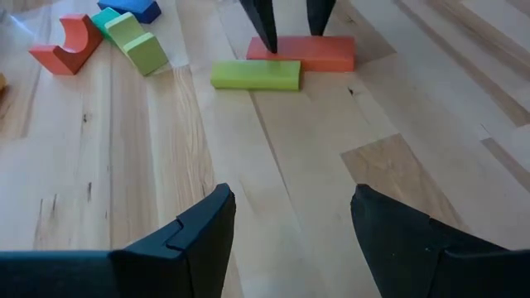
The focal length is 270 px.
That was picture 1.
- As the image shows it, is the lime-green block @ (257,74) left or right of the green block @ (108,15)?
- right
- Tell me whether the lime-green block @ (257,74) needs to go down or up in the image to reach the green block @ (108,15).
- up
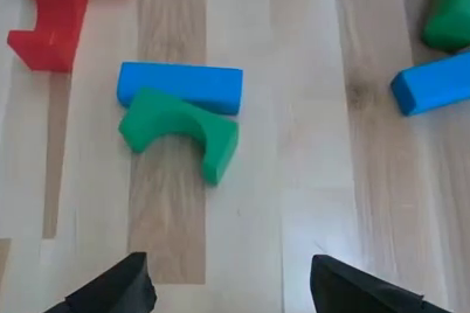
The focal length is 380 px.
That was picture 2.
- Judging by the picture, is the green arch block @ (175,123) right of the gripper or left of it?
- left
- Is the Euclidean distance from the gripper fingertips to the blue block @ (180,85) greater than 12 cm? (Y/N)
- Y
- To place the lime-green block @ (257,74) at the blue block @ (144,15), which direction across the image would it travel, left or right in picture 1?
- left
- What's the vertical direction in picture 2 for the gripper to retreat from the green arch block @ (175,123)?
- down
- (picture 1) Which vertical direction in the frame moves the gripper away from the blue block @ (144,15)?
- down
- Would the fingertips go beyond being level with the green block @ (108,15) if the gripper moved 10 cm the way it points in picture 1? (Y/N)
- N
